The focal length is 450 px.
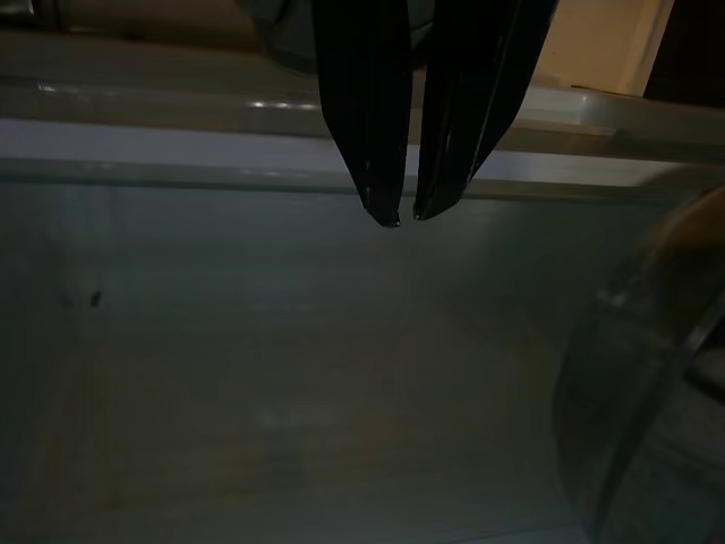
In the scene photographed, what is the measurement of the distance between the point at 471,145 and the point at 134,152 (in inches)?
5.07

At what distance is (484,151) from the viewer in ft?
0.260

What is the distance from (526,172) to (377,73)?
0.141 meters

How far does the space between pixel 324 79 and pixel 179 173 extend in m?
0.110

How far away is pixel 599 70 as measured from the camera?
451 mm

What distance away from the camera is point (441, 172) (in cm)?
8.3

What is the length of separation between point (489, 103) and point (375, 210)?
0.030m

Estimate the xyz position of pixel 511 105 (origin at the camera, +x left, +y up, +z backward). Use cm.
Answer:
(-2.5, 2.9, -7.3)

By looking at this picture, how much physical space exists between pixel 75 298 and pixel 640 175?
399 millimetres

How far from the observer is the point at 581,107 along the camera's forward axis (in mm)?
394

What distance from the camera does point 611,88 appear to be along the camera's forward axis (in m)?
0.461

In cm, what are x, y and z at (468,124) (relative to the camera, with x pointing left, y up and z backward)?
(-1.8, 2.6, -7.4)

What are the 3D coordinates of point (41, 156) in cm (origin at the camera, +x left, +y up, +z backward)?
(10.9, 4.2, -15.1)

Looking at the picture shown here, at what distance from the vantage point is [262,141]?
16.4cm

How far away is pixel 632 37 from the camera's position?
0.442m

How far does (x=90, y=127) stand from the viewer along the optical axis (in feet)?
0.494

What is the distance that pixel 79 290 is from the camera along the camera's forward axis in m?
0.363
